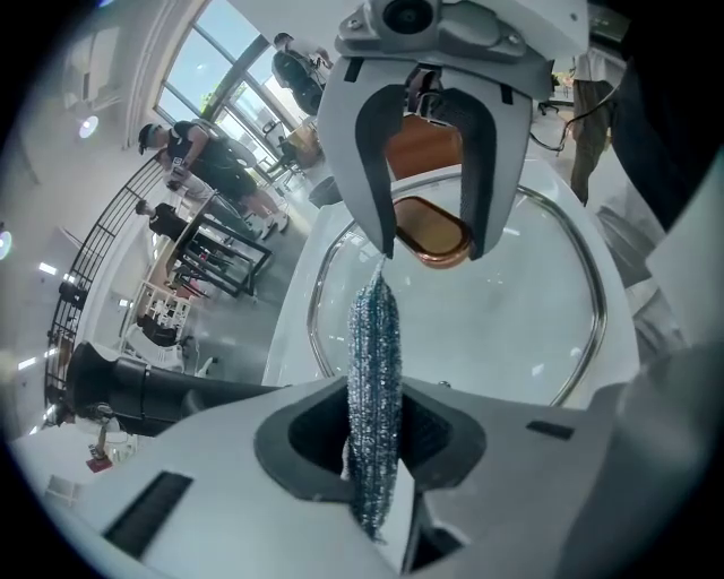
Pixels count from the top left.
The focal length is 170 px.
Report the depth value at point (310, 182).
2.240 m
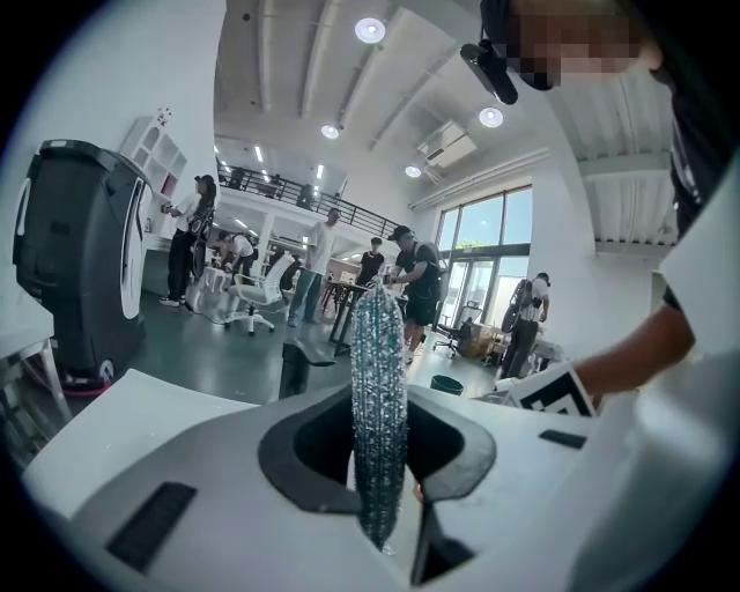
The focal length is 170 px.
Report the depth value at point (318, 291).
2.531 m
